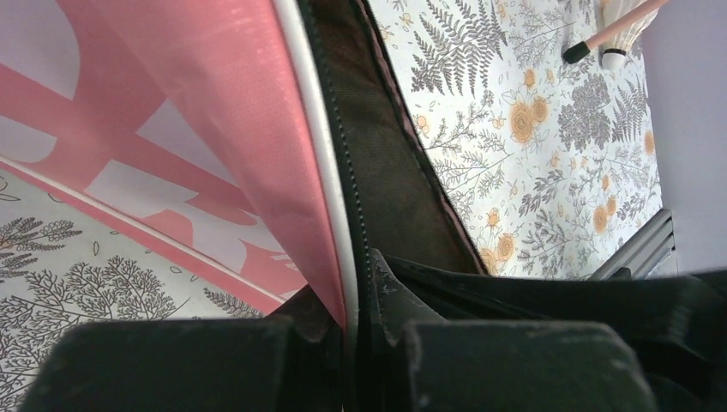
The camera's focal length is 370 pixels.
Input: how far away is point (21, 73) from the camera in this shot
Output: 176 mm.
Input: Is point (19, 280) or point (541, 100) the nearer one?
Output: Point (19, 280).
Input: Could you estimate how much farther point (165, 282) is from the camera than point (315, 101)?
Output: 149 mm.
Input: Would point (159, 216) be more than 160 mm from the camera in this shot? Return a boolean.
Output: True
